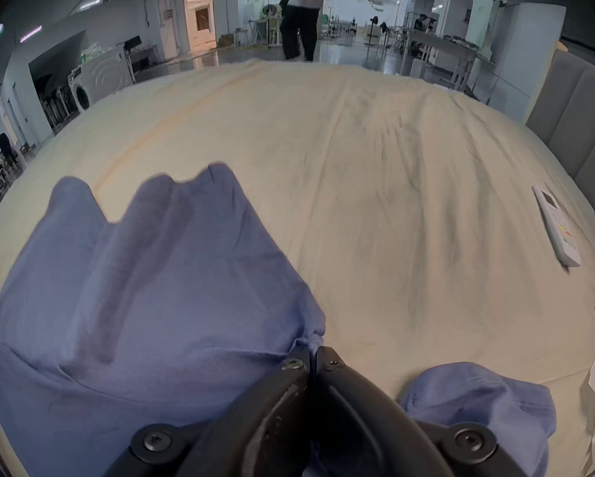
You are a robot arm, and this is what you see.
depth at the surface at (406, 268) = 5.7 in
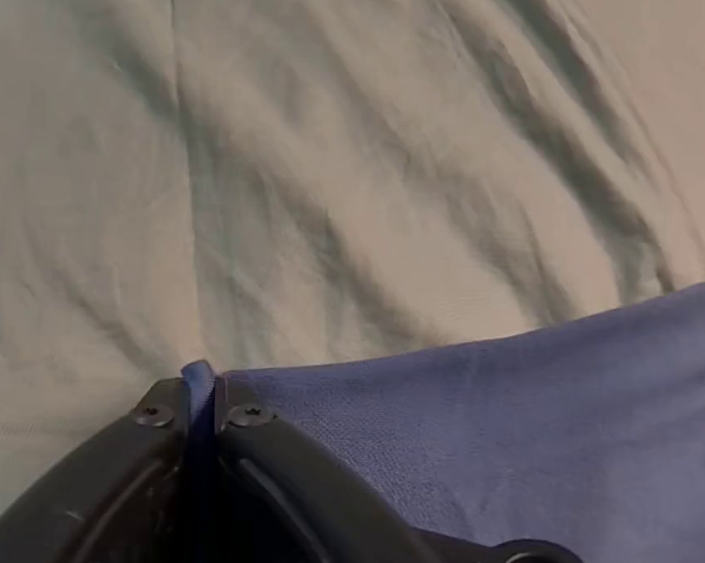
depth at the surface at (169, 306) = 4.6 in
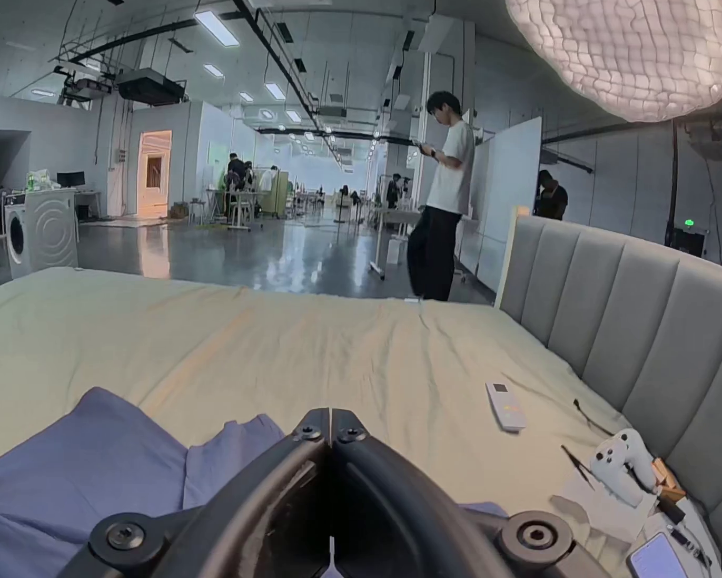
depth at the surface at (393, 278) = 128.3 in
